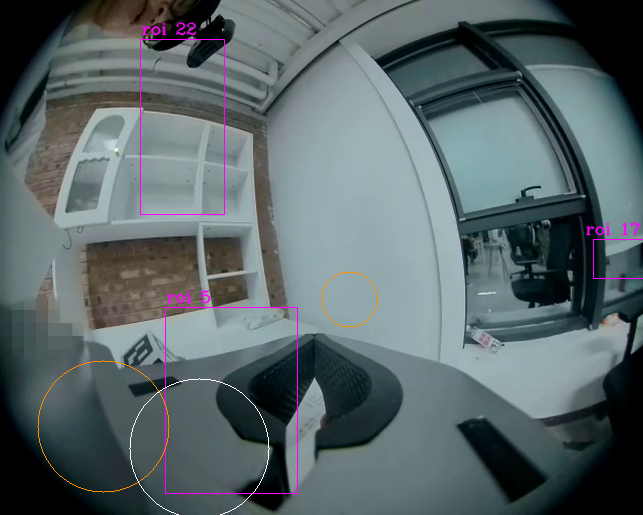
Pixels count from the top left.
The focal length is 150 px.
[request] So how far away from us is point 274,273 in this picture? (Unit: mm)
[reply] 1122 millimeters
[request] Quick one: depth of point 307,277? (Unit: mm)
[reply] 968 millimeters
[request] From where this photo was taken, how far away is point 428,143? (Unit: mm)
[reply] 446 millimeters
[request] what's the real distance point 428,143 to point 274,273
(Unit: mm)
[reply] 1182 millimeters
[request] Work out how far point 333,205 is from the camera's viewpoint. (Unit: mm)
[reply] 782 millimeters
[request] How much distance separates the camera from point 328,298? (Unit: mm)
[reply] 862 millimeters
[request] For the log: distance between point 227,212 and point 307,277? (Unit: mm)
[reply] 656 millimeters
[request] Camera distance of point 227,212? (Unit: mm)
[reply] 842 millimeters
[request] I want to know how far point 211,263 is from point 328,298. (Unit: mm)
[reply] 743 millimeters
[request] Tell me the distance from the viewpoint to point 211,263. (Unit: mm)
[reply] 808 millimeters
